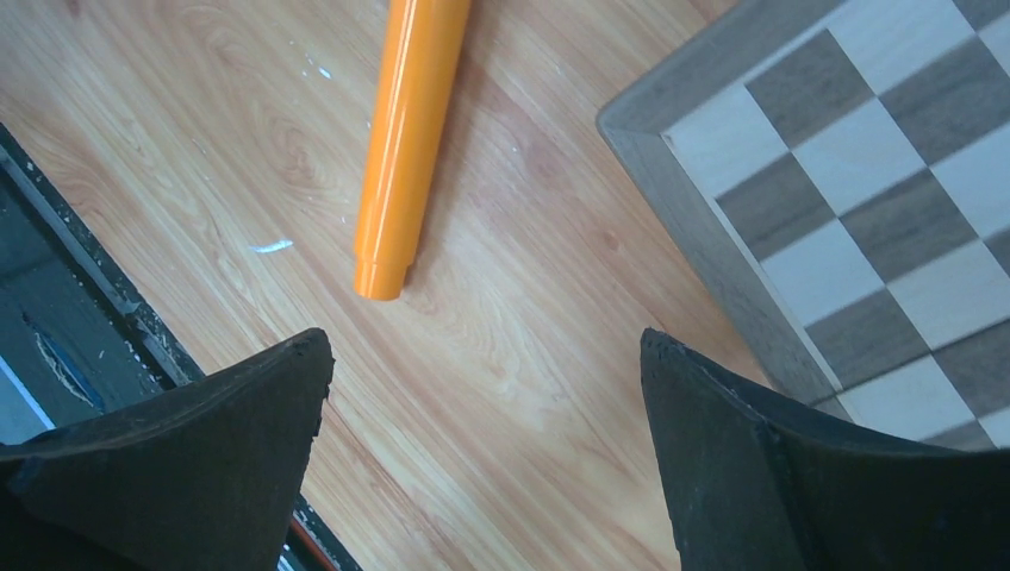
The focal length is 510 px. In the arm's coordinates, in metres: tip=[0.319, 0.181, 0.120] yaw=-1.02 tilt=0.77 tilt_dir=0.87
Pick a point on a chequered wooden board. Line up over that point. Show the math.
Chequered wooden board: at (843, 154)
Going straight down, the gripper lands at: (556, 286)
Error right in the image ≈ 0.110 m
Error up in the image ≈ 0.057 m
Image right, in the arm's axes = (cos(yaw), sin(yaw)) = (cos(-1.02), sin(-1.02)) = (0.523, -0.852)
Image up, in the arm's axes = (-sin(yaw), cos(yaw)) = (0.852, 0.523)
Move = error right × image right + error up × image up = 0.110 × (0.523, -0.852) + 0.057 × (0.852, 0.523) = (0.106, -0.064) m
Target = tip + move = (0.319, 0.181) + (0.106, -0.064) = (0.425, 0.117) m
Length of the move = √(0.106² + (-0.064)²) = 0.124 m
Already lined up (within 0.02 m)? 0.124 ≥ 0.02, so no
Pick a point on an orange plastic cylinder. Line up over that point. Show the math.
Orange plastic cylinder: at (425, 26)
Going straight down, the gripper lands at: (556, 286)
Error right in the image ≈ -0.050 m
Error up in the image ≈ 0.115 m
Image right, in the arm's axes = (cos(yaw), sin(yaw)) = (cos(-1.02), sin(-1.02)) = (0.523, -0.852)
Image up, in the arm's axes = (-sin(yaw), cos(yaw)) = (0.852, 0.523)
Move = error right × image right + error up × image up = -0.050 × (0.523, -0.852) + 0.115 × (0.852, 0.523) = (0.072, 0.103) m
Target = tip + move = (0.319, 0.181) + (0.072, 0.103) = (0.391, 0.284) m
Length of the move = √(0.072² + 0.103²) = 0.126 m
Already lined up (within 0.02 m)? 0.126 ≥ 0.02, so no
